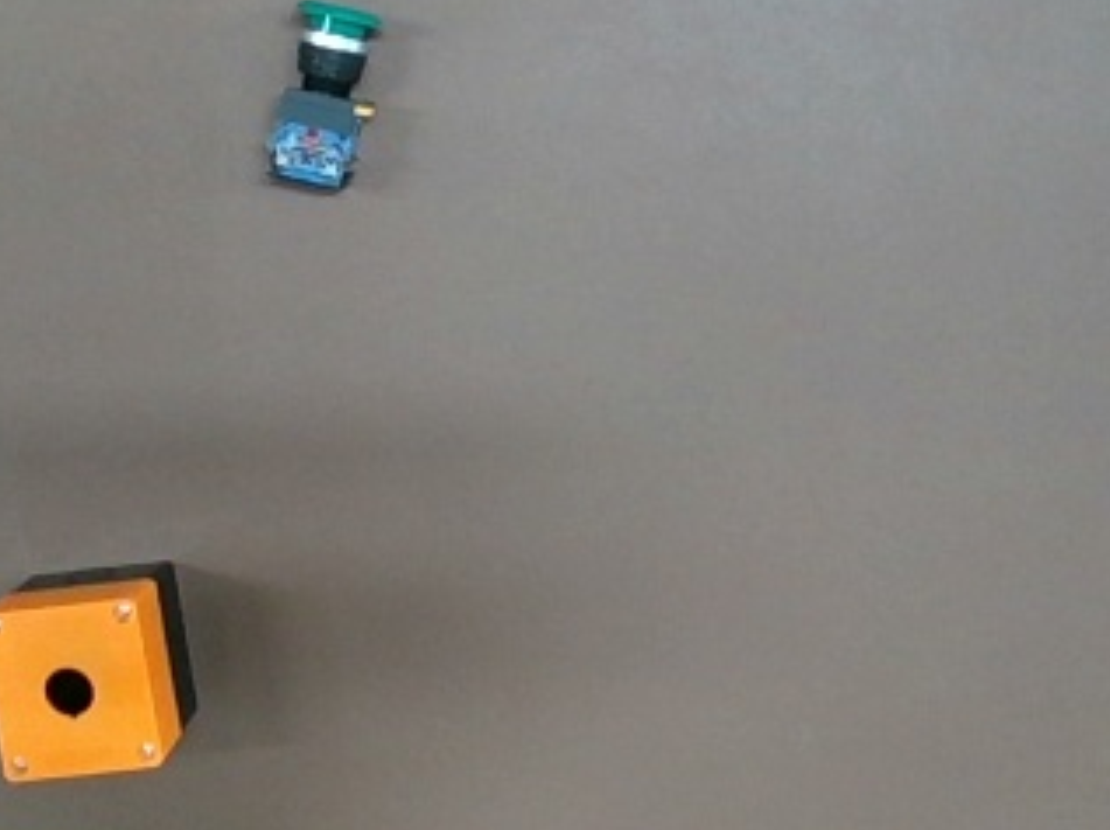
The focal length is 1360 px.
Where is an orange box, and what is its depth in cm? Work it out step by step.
Pixel: (89, 681)
Opposite edges: (74, 571), (99, 773)
Apparent size = √((99 − 74)² + (773 − 571)²) = 204 px
True size ≈ 9.1 cm
Depth = focal length × true size ÷ apparent size = 1360 × 9.1 ÷ 204 = 60.7 cm
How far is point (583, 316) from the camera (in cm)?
62.7
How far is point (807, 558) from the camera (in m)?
0.642
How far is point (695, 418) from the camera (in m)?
0.633
